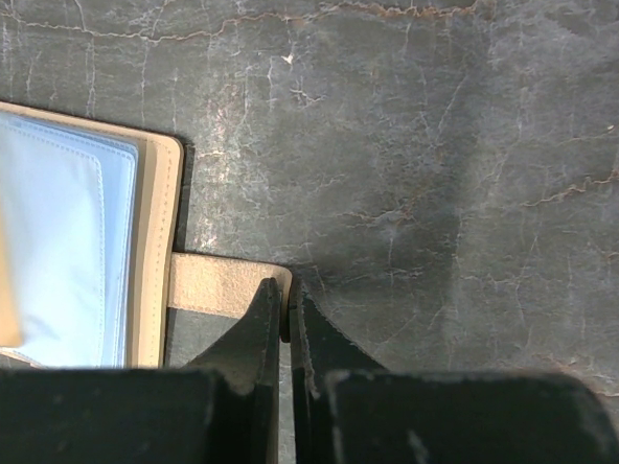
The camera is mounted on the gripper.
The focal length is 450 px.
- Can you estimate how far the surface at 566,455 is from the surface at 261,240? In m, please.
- 0.126 m
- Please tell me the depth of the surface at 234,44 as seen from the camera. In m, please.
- 0.138 m
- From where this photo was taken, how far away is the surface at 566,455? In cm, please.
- 3.1 cm
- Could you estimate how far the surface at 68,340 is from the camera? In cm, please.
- 16.8 cm
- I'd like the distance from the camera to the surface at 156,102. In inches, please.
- 5.8 in
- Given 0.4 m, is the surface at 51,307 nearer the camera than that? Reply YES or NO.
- YES
